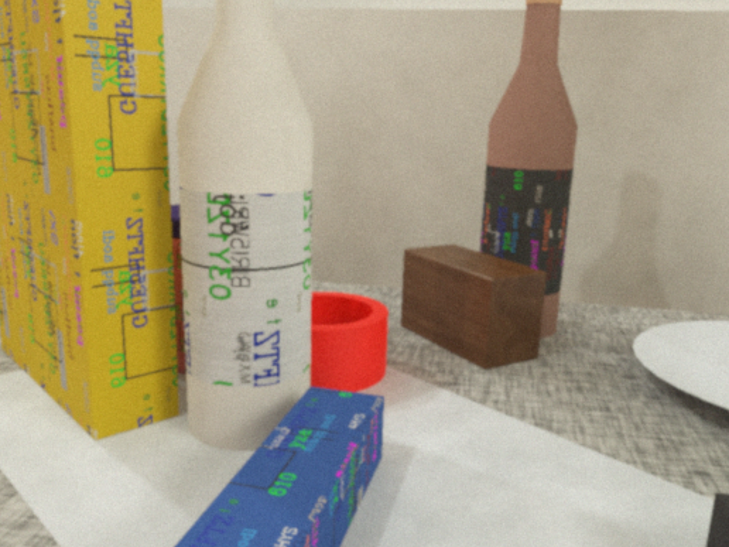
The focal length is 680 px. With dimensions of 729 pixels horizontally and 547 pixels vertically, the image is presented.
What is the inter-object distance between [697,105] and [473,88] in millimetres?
245

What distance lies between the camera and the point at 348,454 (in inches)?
12.40

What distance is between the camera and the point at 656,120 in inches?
29.86

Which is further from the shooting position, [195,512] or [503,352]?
[503,352]

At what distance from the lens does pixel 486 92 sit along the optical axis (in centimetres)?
78.7

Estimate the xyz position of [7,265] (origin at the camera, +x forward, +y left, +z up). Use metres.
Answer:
(0.489, 0.258, 0.006)

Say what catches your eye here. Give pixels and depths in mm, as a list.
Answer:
- block (473, 304): 530 mm
- box (78, 171): 362 mm
- bottle (533, 154): 564 mm

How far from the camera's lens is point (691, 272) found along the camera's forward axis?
788mm

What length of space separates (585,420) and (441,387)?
0.334ft

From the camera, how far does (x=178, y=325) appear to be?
0.487 m

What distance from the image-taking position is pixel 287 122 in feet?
1.181

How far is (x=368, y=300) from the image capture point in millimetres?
534

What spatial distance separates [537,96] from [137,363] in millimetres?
378

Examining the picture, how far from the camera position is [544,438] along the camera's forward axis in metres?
0.419

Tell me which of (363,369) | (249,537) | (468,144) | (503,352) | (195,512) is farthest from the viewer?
(468,144)

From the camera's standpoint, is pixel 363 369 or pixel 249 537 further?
pixel 363 369

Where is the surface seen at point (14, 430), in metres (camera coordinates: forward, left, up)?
(0.410, 0.212, -0.095)

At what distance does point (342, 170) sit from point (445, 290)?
0.330 meters
